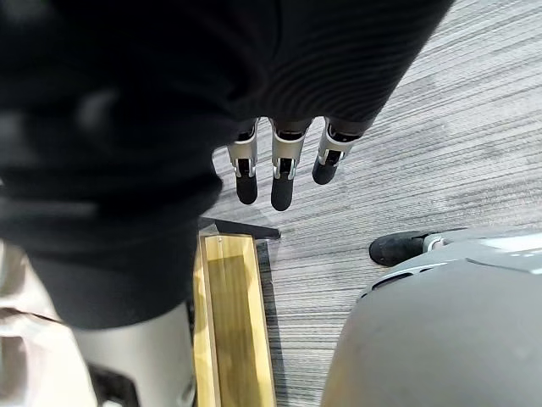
From where the camera sits, does the point at (x=187, y=333) lie nearer than the point at (x=363, y=345)? Reply YES or NO.
YES.
Of the two, the point at (x=168, y=325) and the point at (x=299, y=201), which one is farther back? Tell me briefly.
The point at (x=299, y=201) lies farther out.
What's the 3D distance the point at (x=187, y=333) to the point at (x=88, y=385)? (in millimetres) Tell me briefly.
That's roughly 206 millimeters.
Which object, the point at (x=217, y=248) or the point at (x=88, y=385), has more distance to the camera? Tell me briefly.
The point at (x=217, y=248) is further away.
I want to know how far the point at (x=299, y=201) is from the point at (x=217, y=248). (in millimetres) Tell me briefly.
220 millimeters
Depth of the point at (x=201, y=331) from the viewer? (in millimetres) Tell me briefly.
It's roughly 394 millimeters from the lens.
